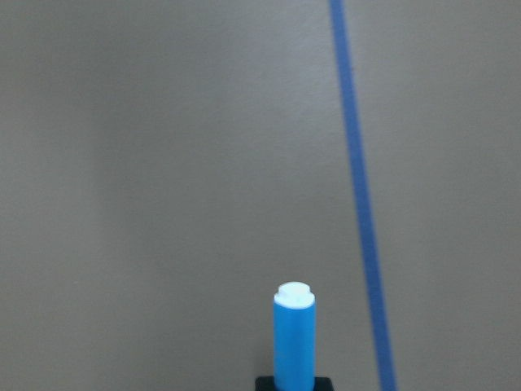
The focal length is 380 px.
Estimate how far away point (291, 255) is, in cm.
24.2
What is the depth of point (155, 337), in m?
0.237
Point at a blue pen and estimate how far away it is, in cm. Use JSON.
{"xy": [294, 301], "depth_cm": 15.8}
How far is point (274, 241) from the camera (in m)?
0.244
